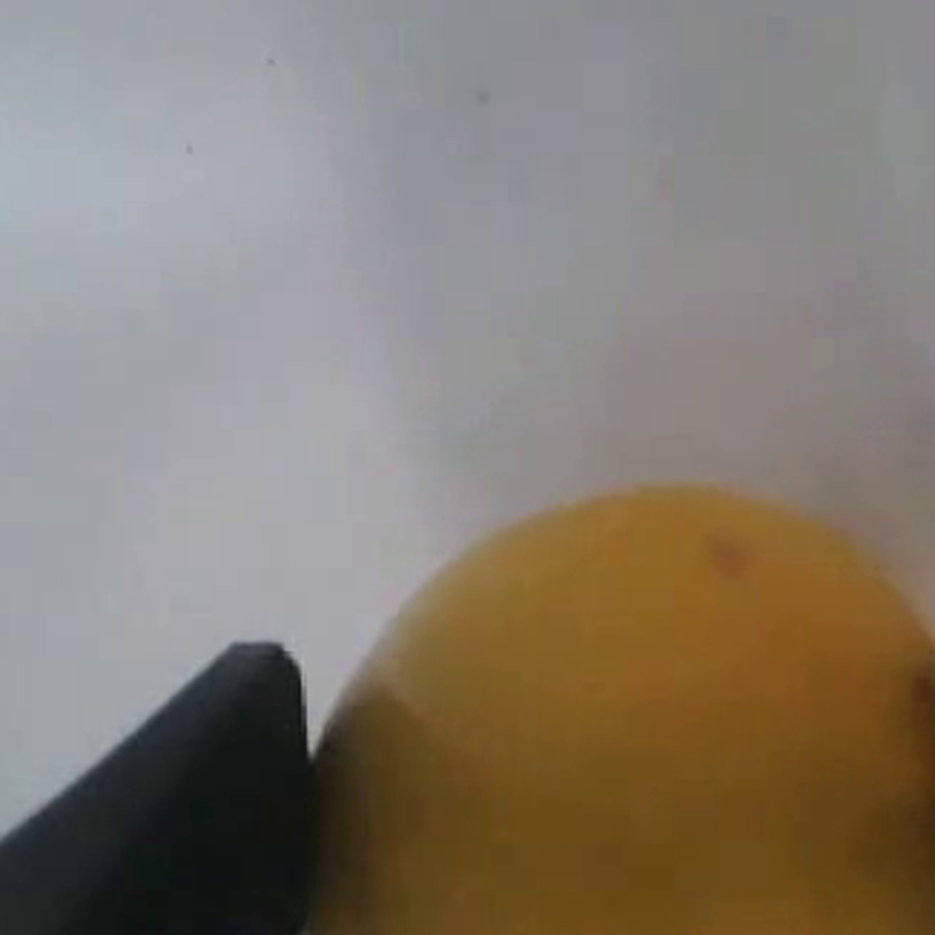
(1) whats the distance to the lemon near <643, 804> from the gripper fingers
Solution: Approx. 2 cm
